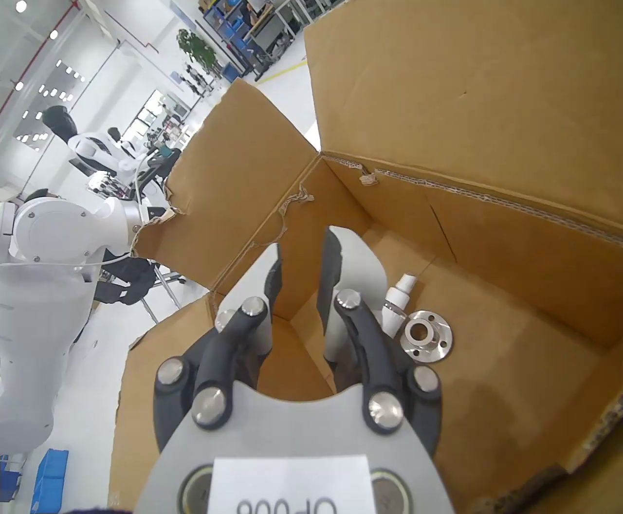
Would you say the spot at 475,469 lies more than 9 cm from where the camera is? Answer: Yes.
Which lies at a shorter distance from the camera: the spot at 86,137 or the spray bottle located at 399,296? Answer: spray bottle located at 399,296
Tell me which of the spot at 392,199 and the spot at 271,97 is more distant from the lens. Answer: spot at 271,97
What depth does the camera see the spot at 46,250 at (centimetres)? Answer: 23.7
